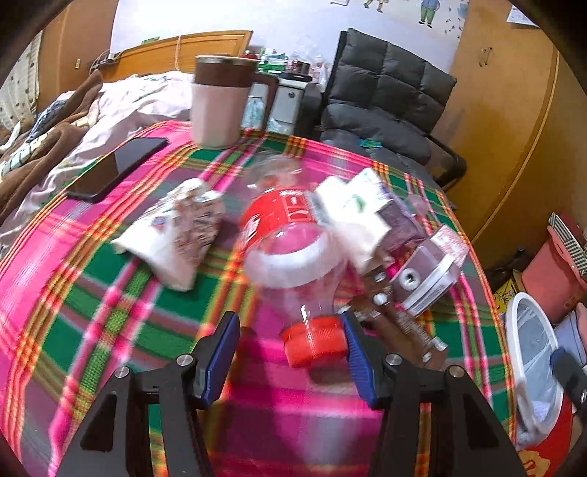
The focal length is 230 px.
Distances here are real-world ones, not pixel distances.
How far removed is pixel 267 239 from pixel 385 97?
2.550 feet

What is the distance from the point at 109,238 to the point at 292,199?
0.510ft

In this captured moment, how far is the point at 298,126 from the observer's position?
54.5 cm

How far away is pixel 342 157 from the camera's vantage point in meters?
0.330

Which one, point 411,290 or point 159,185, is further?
point 159,185

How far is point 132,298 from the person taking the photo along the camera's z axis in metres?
0.120

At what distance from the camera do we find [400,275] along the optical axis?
5.99 inches

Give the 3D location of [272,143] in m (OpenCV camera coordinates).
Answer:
(-0.030, -0.175, 0.317)

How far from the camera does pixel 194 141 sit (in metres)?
0.269

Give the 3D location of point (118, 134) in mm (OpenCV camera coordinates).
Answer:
(-503, -358, 438)

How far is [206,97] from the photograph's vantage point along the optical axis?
0.701 feet

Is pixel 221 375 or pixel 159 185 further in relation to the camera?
pixel 159 185

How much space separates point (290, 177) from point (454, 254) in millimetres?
132

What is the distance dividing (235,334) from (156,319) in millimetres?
56

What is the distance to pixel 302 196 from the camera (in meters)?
0.125

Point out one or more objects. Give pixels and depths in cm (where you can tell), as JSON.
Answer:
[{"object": "plastic bottle", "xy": [289, 241], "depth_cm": 10.4}, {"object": "crumpled paper cup", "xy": [176, 235], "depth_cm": 12.7}, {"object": "brown foil wrapper", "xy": [404, 323], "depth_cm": 14.0}, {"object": "mug", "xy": [220, 106], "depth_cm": 22.7}, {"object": "white-and-purple carton", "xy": [366, 216], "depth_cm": 15.0}, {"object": "plaid-covered table", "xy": [73, 293]}]

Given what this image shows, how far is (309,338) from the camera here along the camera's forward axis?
0.092m
